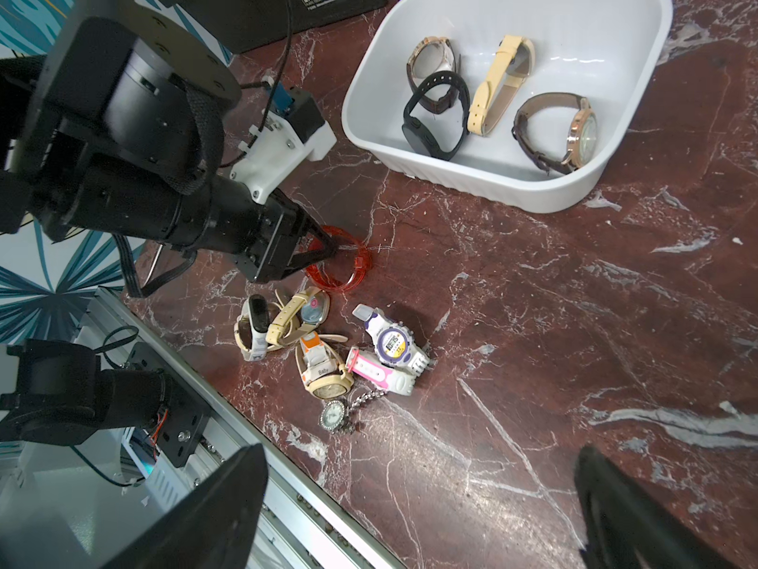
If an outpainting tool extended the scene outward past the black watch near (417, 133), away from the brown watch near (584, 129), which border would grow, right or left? Left
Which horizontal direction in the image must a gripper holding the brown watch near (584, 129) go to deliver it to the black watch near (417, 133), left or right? Left
